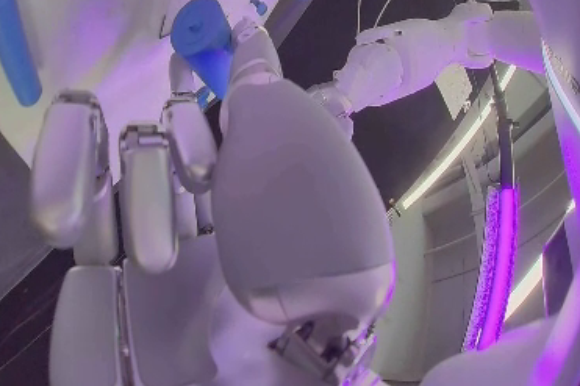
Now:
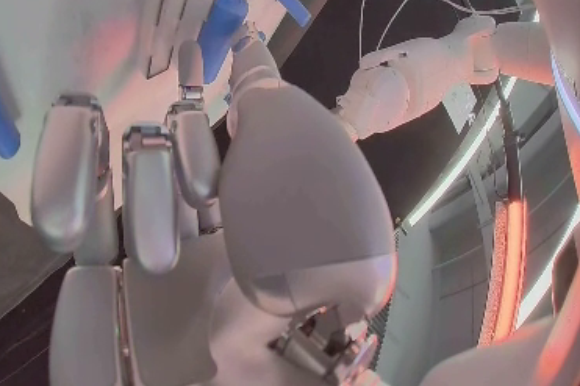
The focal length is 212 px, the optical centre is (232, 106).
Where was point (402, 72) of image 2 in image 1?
[397, 49]
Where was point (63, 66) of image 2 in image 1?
[84, 20]
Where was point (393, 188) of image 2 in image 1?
[387, 169]
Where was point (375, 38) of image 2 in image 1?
[373, 15]
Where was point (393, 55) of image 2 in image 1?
[388, 33]
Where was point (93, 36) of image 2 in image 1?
out of view
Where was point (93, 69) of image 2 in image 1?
[110, 26]
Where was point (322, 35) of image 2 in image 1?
[321, 14]
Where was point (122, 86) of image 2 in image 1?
[135, 46]
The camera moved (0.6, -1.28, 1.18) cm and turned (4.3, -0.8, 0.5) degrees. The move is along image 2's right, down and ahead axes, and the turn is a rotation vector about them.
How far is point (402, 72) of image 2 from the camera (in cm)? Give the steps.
Same point in image 1: (397, 49)
Lens distortion: too large to triangulate
Depth ~ 28.4 cm
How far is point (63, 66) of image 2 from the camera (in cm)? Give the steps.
Same point in image 1: (84, 20)
Lens distortion: too large to triangulate
Depth ~ 8.3 cm
